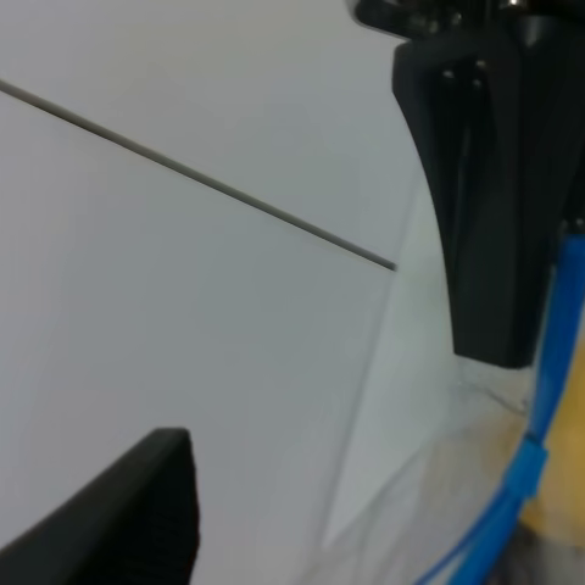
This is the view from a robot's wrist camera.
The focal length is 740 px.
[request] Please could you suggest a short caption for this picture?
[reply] Black gripper parts near a pale surface
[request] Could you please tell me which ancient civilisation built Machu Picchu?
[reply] The Inca civilisation
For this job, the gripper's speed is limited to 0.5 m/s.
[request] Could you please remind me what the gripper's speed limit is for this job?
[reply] The gripper's speed limit is 0.5 m/s.
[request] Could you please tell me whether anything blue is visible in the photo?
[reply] Yes, there is.
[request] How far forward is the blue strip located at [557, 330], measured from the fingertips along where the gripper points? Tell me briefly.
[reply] 0.046 metres or so.
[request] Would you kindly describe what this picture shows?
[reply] A close-up, tilted view shows black gripper parts beside a pale surface with a thin dark line, along with a bright blue strip, some clear plastic-like material and a patch of yellow.
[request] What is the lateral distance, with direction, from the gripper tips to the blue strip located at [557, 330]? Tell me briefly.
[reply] For the blue strip located at [557, 330]: 0.035 metres right.
